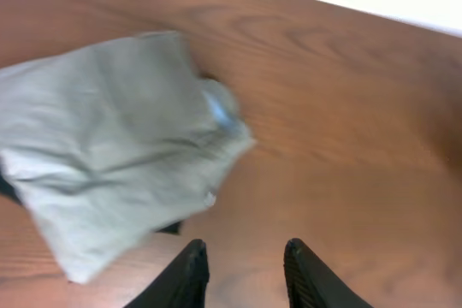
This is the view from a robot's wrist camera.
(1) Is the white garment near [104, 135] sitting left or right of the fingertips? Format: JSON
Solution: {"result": "left"}
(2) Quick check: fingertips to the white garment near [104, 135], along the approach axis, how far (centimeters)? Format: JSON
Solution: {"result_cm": 22.1}
